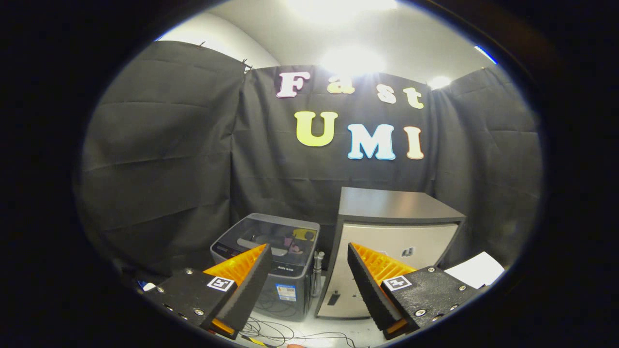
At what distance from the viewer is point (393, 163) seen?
1064 millimetres

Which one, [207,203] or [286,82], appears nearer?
[207,203]

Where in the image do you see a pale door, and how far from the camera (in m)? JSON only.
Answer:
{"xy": [392, 253], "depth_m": 0.333}

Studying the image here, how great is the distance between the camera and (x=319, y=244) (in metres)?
1.127

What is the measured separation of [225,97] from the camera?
0.836 meters

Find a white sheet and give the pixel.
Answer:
[477,271]

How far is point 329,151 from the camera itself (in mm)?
1132

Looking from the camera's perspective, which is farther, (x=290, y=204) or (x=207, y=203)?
(x=290, y=204)

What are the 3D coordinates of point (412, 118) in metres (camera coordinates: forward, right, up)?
(1.023, 0.823, 0.586)

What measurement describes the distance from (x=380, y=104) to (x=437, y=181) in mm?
850

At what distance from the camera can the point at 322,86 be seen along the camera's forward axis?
1078mm

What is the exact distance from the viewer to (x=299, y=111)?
3.639ft

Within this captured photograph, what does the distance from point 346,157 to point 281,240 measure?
80.5cm

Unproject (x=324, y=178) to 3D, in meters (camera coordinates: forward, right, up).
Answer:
(1.135, 0.084, 0.020)

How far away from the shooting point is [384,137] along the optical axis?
1.062 metres

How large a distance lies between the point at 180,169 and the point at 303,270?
0.858 metres

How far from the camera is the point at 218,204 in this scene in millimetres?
938

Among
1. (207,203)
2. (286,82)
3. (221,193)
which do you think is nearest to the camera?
(207,203)

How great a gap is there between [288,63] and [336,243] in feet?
5.477

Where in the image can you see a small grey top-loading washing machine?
[271, 261]
